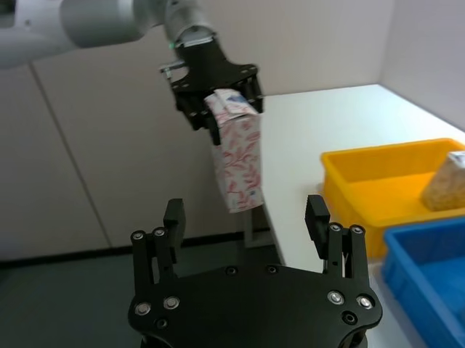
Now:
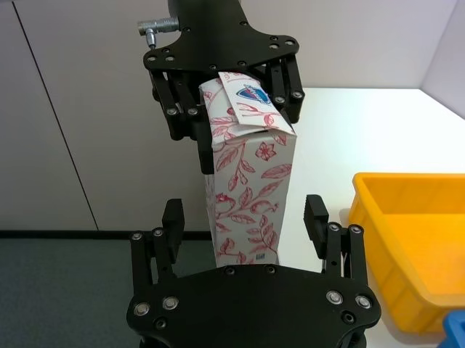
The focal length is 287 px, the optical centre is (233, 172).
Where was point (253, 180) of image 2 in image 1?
[241, 142]
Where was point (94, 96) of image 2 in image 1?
[99, 124]
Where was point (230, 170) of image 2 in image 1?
[229, 137]
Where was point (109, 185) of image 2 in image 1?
[118, 203]
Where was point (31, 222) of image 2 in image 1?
[48, 247]
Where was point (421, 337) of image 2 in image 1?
[377, 258]
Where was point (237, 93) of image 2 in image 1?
[227, 99]
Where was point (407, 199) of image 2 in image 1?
[365, 169]
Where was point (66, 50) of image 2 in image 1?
[73, 87]
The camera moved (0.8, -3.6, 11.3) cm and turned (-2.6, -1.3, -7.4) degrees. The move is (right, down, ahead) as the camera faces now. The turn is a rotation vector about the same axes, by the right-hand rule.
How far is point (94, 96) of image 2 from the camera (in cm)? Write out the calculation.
Match in image 1: (99, 124)
Lens distortion: small
Without the rotation = (99, 124) rotated by (2.6, 1.3, 7.4) degrees = (114, 95)
Parallax in x = 114 - 94 = 20 px
Pixels from centre = 114 - 233 = -119 px
Depth = (focal length · move right - pixels from centre · move ahead) / parallax = (287 · 0.8 - (-119) · 11.3) / 20 = (229.6 - (-1344.7)) / 20 = 1574.3 / 20 = 78.7 cm
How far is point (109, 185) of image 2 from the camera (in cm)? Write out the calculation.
Match in image 1: (118, 203)
Lens distortion: small
Without the rotation = (118, 203) rotated by (2.6, 1.3, 7.4) degrees = (124, 175)
Parallax in x = 124 - 109 = 15 px
Pixels from centre = 124 - 233 = -109 px
Depth = (focal length · move right - pixels from centre · move ahead) / parallax = (287 · 0.8 - (-109) · 11.3) / 15 = (229.6 - (-1231.7)) / 15 = 1461.3 / 15 = 97.4 cm
